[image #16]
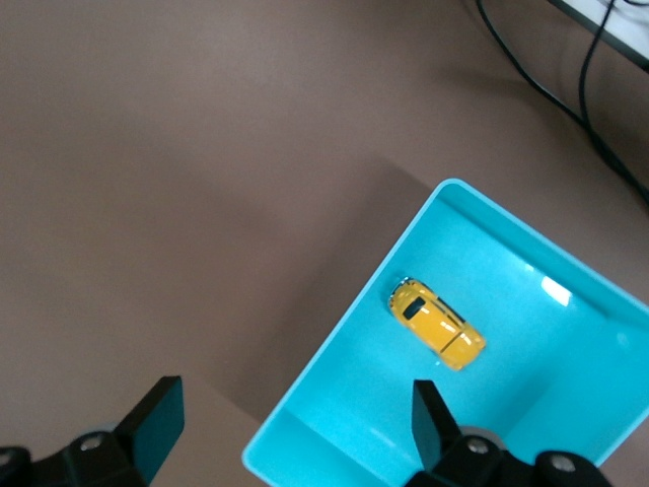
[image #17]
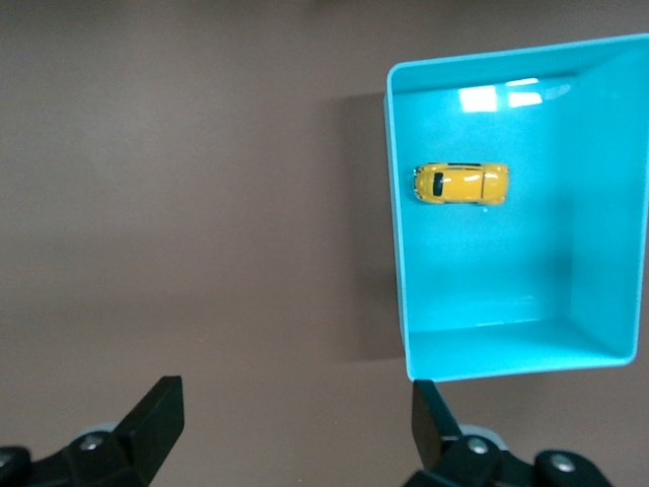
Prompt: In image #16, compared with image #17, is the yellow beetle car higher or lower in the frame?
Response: lower

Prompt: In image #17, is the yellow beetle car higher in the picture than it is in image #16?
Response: yes

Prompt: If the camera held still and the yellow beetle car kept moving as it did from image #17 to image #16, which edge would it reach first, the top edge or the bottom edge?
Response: the bottom edge

